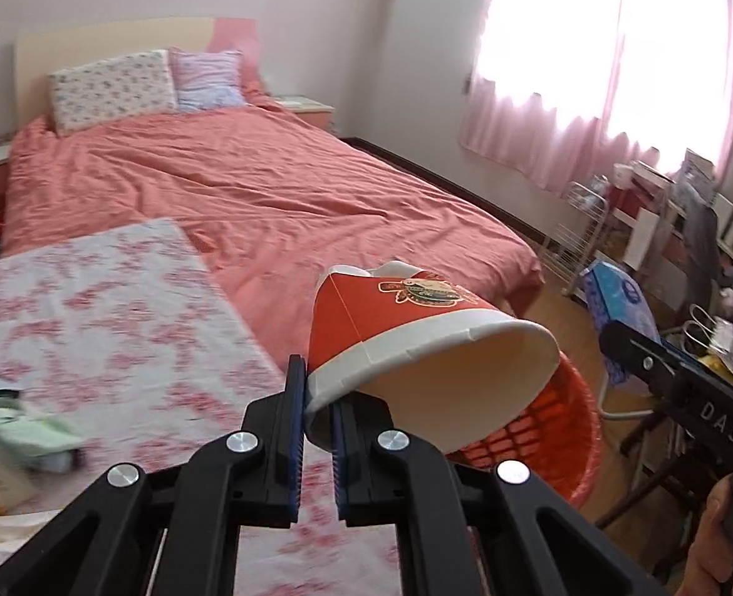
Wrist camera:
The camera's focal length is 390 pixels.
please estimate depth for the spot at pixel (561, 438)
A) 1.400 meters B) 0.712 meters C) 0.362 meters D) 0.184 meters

C

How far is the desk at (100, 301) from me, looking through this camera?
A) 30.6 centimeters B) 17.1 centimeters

A

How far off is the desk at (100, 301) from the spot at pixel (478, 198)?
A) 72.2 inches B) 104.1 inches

B

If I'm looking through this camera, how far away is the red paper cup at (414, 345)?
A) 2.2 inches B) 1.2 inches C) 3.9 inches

C

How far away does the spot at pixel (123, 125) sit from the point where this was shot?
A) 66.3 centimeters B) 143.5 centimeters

B

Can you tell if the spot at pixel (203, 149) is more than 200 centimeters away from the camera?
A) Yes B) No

B

